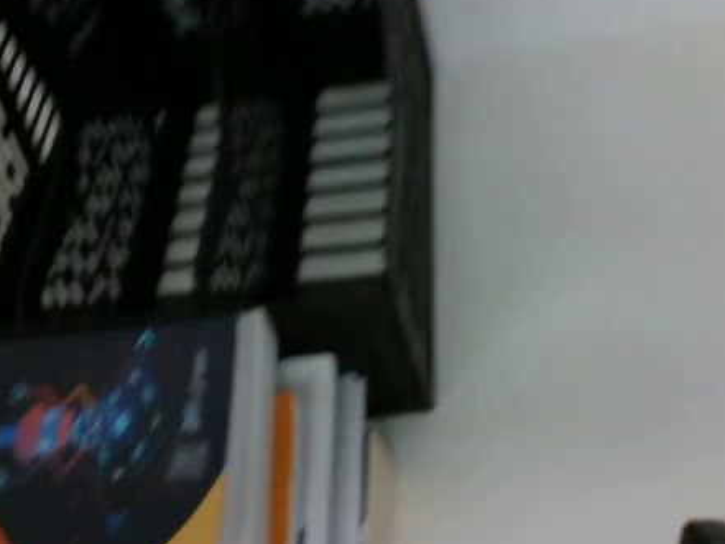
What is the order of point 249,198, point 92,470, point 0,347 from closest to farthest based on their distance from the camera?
point 92,470 < point 0,347 < point 249,198

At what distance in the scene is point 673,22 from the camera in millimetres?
606

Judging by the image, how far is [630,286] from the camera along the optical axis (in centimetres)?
48.5

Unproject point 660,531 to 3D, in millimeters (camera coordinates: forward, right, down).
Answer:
(401, 120, 105)

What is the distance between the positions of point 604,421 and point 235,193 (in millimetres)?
203

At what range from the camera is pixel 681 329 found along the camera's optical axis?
46.2cm

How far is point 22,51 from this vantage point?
563 mm

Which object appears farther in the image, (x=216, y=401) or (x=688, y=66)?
(x=688, y=66)

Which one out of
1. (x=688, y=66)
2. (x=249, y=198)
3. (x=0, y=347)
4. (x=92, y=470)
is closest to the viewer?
(x=92, y=470)

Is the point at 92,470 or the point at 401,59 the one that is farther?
the point at 401,59

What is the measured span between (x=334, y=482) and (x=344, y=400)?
0.136 feet

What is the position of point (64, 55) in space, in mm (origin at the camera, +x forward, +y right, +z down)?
(583, -171, -125)

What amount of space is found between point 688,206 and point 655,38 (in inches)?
5.43

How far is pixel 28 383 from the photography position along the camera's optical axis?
1.266 ft

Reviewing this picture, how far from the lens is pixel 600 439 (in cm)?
43.4

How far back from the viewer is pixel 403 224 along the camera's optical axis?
0.45 m

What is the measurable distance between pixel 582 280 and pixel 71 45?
0.32 m

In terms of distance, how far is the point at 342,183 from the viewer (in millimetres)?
573

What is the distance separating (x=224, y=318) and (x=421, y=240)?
0.455 feet

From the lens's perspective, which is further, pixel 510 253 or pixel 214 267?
pixel 510 253

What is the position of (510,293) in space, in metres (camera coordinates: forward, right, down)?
(0.499, 0.074, 0.011)

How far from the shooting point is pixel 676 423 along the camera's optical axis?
431mm
